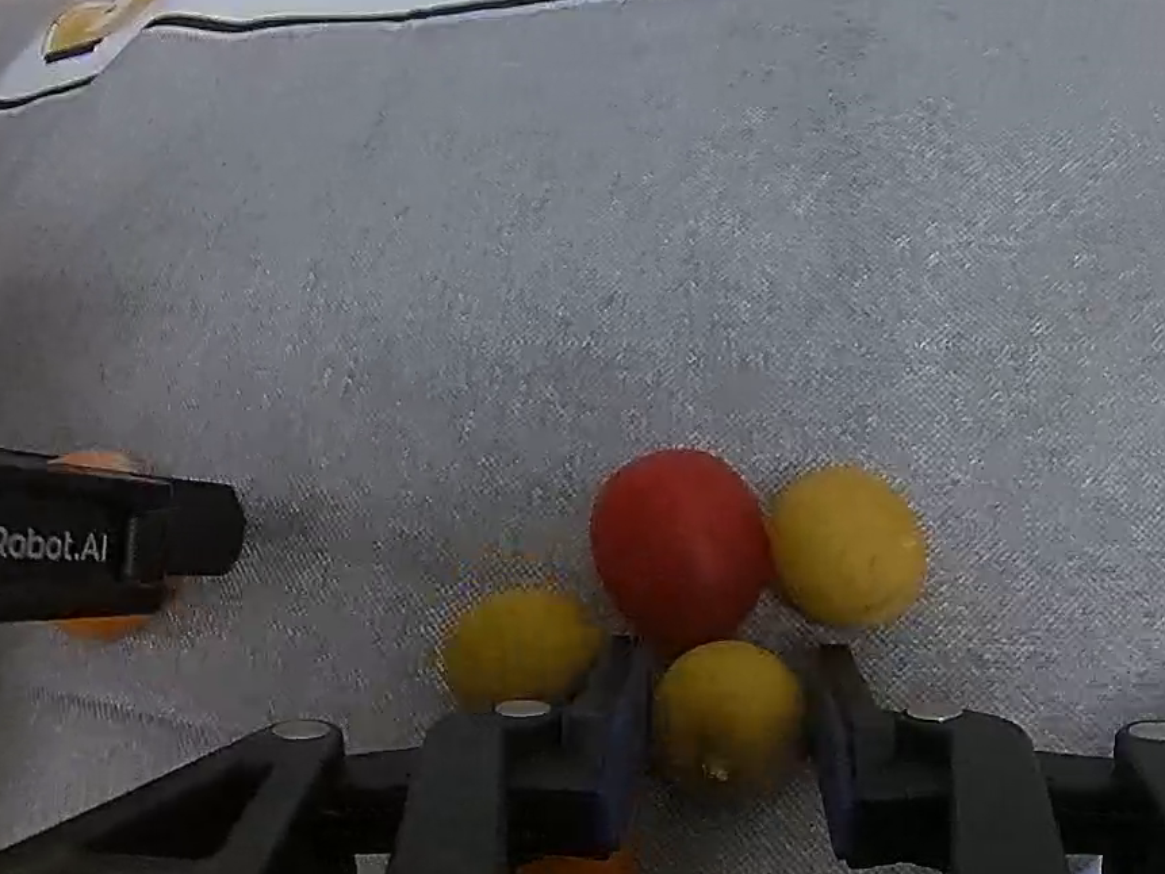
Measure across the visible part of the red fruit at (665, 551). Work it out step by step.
Physical size ≈ 3.0 cm
Edges: (595, 572), (765, 523)
Size in pixels = √((765 − 595)² + (572 − 523)²) = 177 px
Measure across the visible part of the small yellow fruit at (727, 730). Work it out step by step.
Physical size ≈ 1.9 cm
Edges: (724, 781), (734, 640)
Size in pixels = √((734 − 724)² + (781 − 640)²) = 141 px
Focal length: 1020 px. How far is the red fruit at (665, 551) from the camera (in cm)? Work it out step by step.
Distance from the camera = focal length × physical size ÷ size in pixels = 1020 × 3.0 ÷ 177 = 17.3 cm
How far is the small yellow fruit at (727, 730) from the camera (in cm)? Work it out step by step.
Distance from the camera = focal length × physical size ÷ size in pixels = 1020 × 1.9 ÷ 141 = 13.7 cm
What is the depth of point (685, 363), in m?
0.200
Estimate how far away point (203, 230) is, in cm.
23.7
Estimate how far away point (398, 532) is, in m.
0.191
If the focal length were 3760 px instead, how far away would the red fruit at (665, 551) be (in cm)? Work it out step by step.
Distance from the camera = focal length × physical size ÷ size in pixels = 3760 × 3.0 ÷ 177 = 63.7 cm
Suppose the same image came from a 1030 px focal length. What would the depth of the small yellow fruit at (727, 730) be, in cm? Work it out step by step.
Distance from the camera = focal length × physical size ÷ size in pixels = 1030 × 1.9 ÷ 141 = 13.9 cm
